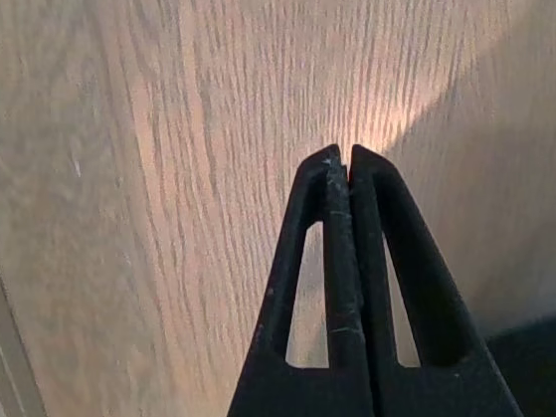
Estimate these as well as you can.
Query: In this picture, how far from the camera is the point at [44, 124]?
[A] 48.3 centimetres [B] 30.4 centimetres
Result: A
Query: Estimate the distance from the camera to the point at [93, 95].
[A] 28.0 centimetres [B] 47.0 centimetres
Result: B
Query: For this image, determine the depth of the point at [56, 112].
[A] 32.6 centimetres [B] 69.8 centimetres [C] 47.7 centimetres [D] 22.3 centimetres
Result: C
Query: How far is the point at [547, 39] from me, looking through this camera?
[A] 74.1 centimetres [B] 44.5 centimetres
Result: B
